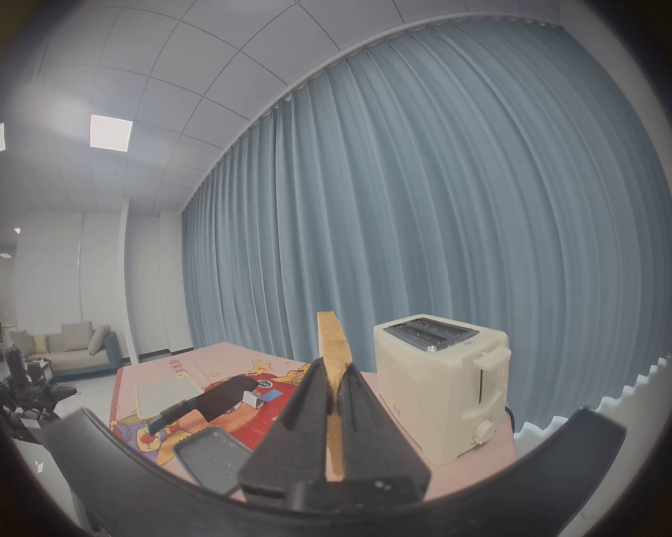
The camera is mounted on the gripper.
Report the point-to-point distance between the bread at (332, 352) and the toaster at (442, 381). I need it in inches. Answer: 6.1 in.
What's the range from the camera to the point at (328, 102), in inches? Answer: 43.1 in.
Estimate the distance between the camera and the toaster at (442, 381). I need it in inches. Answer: 6.1 in.
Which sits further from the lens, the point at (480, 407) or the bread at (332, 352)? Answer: The point at (480, 407).
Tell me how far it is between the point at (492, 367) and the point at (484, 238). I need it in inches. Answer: 29.9 in.
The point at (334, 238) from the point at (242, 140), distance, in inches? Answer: 73.4 in.
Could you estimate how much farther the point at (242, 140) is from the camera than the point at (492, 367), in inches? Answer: 62.9 in.
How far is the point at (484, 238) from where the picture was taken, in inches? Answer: 26.0 in.
